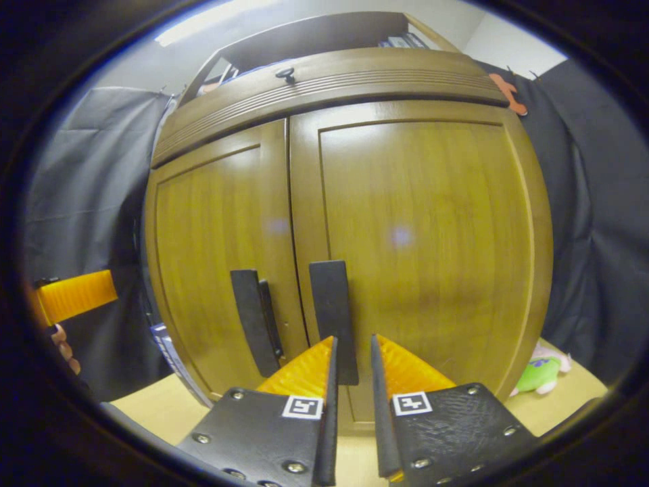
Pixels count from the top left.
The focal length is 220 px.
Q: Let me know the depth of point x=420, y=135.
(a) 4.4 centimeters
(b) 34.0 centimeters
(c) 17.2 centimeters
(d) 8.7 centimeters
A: (c) 17.2 centimeters
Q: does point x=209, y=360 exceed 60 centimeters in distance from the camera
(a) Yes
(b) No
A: (b) No
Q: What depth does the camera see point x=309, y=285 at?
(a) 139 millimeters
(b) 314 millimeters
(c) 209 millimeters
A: (c) 209 millimeters
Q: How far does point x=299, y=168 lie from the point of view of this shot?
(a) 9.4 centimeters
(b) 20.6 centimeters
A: (b) 20.6 centimeters
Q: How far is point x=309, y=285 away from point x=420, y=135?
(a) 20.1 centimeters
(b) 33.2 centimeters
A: (a) 20.1 centimeters
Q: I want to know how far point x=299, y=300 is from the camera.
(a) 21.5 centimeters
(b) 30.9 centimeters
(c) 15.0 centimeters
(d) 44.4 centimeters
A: (a) 21.5 centimeters
